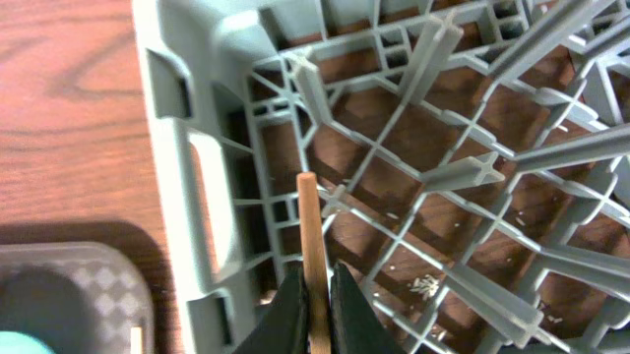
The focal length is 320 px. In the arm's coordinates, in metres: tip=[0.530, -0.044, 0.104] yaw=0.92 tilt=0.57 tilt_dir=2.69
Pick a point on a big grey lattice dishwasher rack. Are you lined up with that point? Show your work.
Big grey lattice dishwasher rack: pixel (209, 39)
Where the gripper would land: (311, 292)
Error right in the image ≈ -0.059 m
Error up in the image ≈ 0.109 m
Image right, in the arm's axes = (cos(yaw), sin(yaw)) = (cos(0.92), sin(0.92)) = (0.606, 0.796)
Image up, in the arm's axes = (-sin(yaw), cos(yaw)) = (-0.796, 0.606)
Move = error right × image right + error up × image up = -0.059 × (0.606, 0.796) + 0.109 × (-0.796, 0.606) = (-0.123, 0.019) m
Goal = tip + move = (0.530, -0.044) + (-0.123, 0.019) = (0.407, -0.025) m
Distance to move = √((-0.123)² + 0.019²) = 0.124 m
Lined up (within 0.02 m)? 0.124 ≥ 0.02, so no
